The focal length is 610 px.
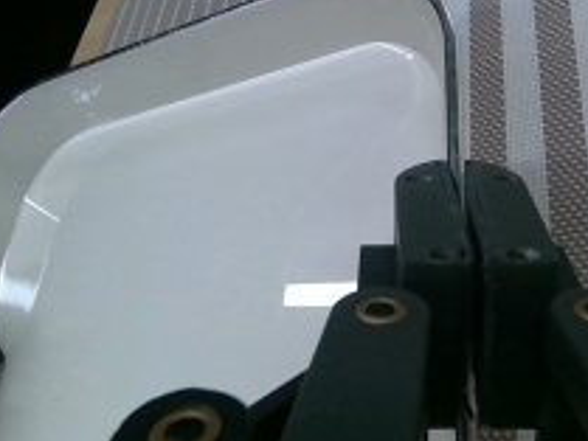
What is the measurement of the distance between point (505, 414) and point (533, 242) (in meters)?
0.02

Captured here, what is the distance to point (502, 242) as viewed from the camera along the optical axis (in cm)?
7.5

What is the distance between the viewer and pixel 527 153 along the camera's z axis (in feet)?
0.53

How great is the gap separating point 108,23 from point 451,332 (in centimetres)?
34.6

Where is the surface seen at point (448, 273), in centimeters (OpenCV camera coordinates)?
(1.9, 0.7, 7.5)

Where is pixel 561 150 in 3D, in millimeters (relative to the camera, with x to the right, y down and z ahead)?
(73, -19, 156)

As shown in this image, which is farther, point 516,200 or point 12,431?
point 12,431

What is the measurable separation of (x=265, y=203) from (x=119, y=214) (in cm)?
4.6

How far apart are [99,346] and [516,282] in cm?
12.2

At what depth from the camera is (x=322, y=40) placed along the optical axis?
0.528 ft

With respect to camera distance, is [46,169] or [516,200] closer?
[516,200]

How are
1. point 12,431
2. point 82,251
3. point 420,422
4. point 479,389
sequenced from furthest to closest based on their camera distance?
point 82,251
point 12,431
point 479,389
point 420,422

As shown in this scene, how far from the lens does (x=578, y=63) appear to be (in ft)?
0.54

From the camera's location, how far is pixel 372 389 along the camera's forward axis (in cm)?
5.9

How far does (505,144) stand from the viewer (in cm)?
16.8

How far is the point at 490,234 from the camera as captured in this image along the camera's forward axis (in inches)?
3.04

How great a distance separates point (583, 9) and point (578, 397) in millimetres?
148

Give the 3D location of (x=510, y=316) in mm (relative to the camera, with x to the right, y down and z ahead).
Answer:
(26, 12, 72)

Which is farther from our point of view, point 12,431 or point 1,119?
point 1,119

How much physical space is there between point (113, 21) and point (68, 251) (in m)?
0.23

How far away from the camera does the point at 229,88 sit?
0.594 feet

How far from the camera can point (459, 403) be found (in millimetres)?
79

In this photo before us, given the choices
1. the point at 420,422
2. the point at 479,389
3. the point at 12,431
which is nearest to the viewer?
the point at 420,422
